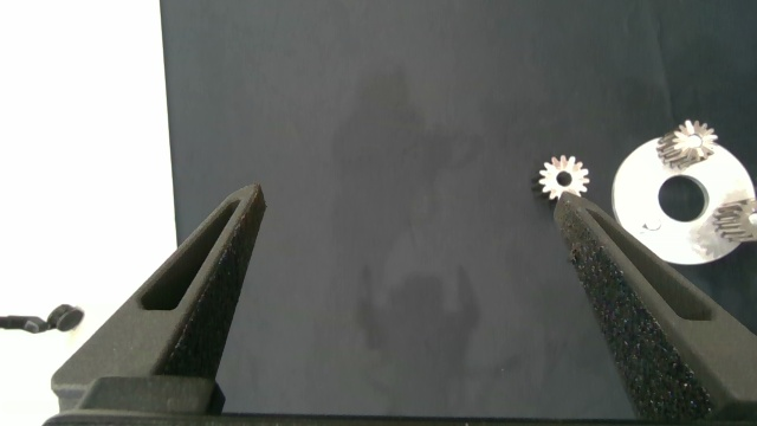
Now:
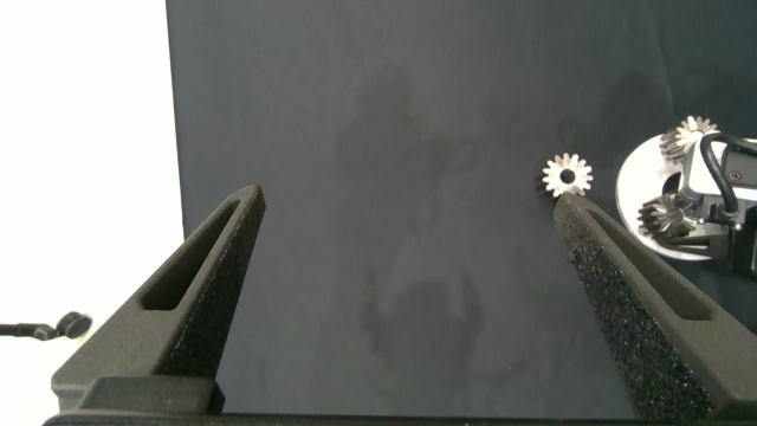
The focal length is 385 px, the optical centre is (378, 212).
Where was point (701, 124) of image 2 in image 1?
[699, 129]
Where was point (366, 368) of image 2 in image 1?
[360, 366]
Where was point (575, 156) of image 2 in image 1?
[572, 159]
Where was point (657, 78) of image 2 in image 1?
[655, 81]
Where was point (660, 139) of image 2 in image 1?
[657, 142]
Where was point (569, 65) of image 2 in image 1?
[568, 66]
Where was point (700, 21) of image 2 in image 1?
[700, 24]
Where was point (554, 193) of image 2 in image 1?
[550, 195]
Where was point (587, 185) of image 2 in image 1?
[583, 187]
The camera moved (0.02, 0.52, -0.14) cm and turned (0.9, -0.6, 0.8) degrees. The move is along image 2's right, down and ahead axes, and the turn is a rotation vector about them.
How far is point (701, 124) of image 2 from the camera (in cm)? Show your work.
Match in image 1: (699, 129)
Lens distortion: small
With the camera's turn undone = (699, 129) rotated by (-0.9, 0.6, -0.8) degrees = (704, 130)
Disparity in y = 130 − 124 = 6 px, too small to triangulate
Depth by eye ≈ 38.8 cm
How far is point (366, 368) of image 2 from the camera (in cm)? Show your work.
Match in image 1: (360, 366)
Lens distortion: small
With the camera's turn undone = (360, 366) rotated by (-0.9, 0.6, -0.8) degrees = (366, 373)
Disparity in y = 373 − 368 = 5 px, too small to triangulate
Depth by eye ≈ 43.1 cm
